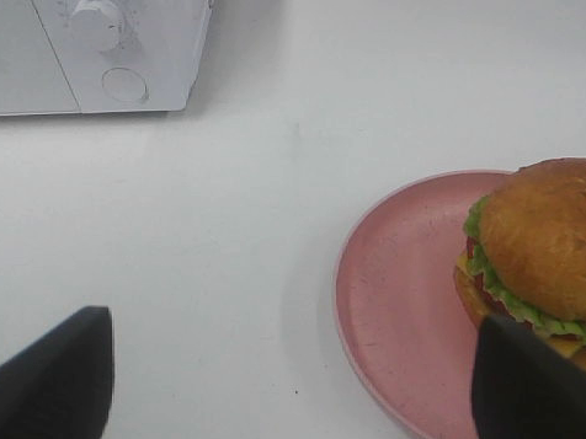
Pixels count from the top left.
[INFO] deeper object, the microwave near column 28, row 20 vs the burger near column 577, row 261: The microwave
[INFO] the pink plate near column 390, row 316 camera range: 40.0 centimeters
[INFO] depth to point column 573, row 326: 31.5 centimeters
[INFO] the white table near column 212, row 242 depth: 45.3 centimeters
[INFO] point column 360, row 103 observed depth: 53.8 centimeters
